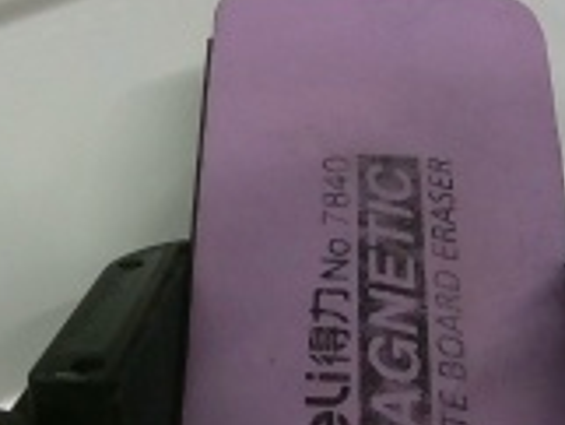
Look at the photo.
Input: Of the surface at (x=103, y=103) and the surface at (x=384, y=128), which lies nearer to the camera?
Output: the surface at (x=384, y=128)
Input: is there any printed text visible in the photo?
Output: yes, there is
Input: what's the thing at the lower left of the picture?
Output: it's a dark, blocky part with small holes in it, probably part of the gripper.
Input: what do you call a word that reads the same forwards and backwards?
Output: it's called a palindrome.
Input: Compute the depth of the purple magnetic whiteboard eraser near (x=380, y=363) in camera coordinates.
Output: approximately 8.3 centimetres
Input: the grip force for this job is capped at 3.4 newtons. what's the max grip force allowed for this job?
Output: the grip force is capped at 3.4 newtons.
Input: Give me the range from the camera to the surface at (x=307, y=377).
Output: approximately 8.2 centimetres
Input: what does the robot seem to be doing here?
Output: it seems to be holding or reaching for a whiteboard eraser.
